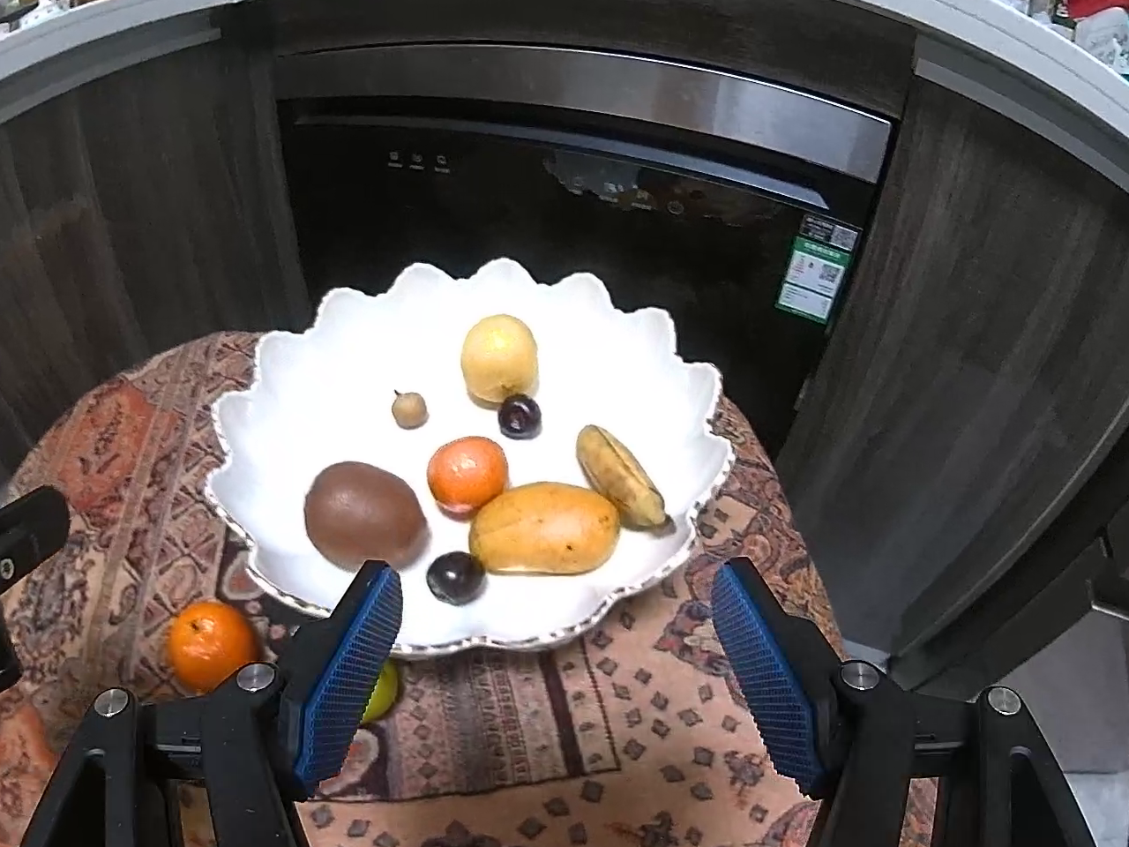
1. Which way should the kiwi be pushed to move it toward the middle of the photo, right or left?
Right.
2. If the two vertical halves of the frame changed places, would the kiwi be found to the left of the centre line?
No.
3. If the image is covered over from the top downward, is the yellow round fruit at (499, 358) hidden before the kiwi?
Yes.
